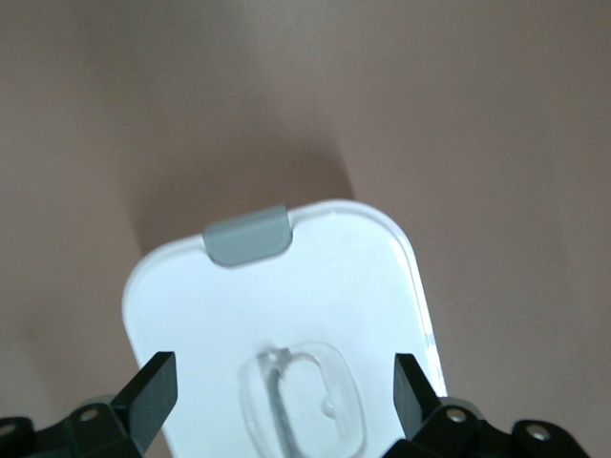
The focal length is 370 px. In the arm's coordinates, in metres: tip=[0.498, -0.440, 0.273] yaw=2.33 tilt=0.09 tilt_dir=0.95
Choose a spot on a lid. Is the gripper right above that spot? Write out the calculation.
Lid: at (284, 310)
Spot straight below the gripper: (292, 286)
Gap right in the image ~ -0.006 m
Gap up in the image ~ -0.019 m
Image right, in the arm's axes = (cos(yaw), sin(yaw)) = (cos(2.33), sin(2.33)) = (-0.688, 0.725)
Image up, in the arm's axes = (-sin(yaw), cos(yaw)) = (-0.725, -0.688)
Move = gap right * image right + gap up * image up = -0.006 * (-0.688, 0.725) + (-0.019) * (-0.725, -0.688) = (0.018, 0.009) m
Goal = tip + move = (0.498, -0.440) + (0.018, 0.009) = (0.516, -0.431) m
Length of the move = sqrt(0.018**2 + 0.009**2) = 0.02012 m
Lined up (within 0.02 m)? 0.02012 >= 0.02, so no
